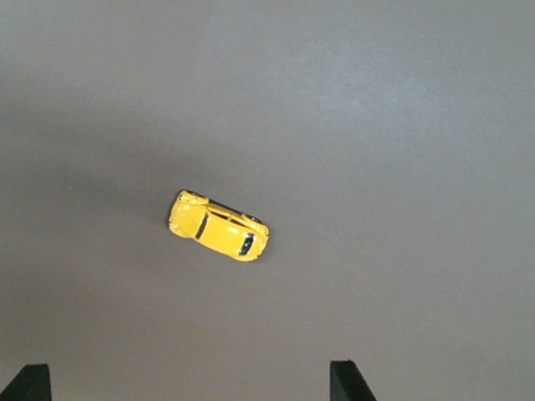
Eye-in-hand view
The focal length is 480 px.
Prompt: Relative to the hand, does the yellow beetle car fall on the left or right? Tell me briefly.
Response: Should be right.

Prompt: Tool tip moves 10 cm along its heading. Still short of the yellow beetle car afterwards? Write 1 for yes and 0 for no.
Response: 1

